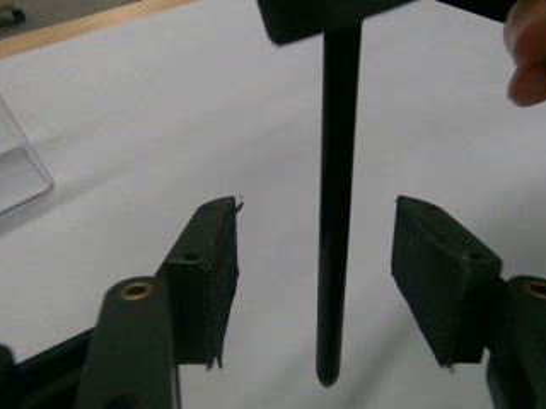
Question: Of the surface at (389,179) and the surface at (152,38), which is a longer way from the camera? Reply in plain English.
Answer: The surface at (152,38) is further away.

Question: Tell me the distance from the viewpoint to the surface at (442,300). Reply in plain English.
Answer: Roughly 7.6 cm.

Question: need distance the surface at (84,224) to the surface at (152,38)
Reply in plain English.
Answer: roughly 23.4 cm

Question: So how far away from us is the surface at (84,224) in this picture? Reply in plain English.
Answer: Approximately 21.5 cm.

Question: If I drew a straight line from the surface at (248,74) to the surface at (442,300), how long would it be? Reply in plain English.
Answer: ~28.7 cm

Question: If you stretched a string from the surface at (389,179) straight to the surface at (364,75), how long would it be? Reply in plain English.
Answer: roughly 12.9 cm

Question: Guess how far the surface at (364,75) is from the lens. Reply in plain English.
Answer: Around 32.2 cm.

Question: Please tell me the depth of the surface at (441,92) as seen from the camera. Reply in plain English.
Answer: Somewhere near 30.4 cm.

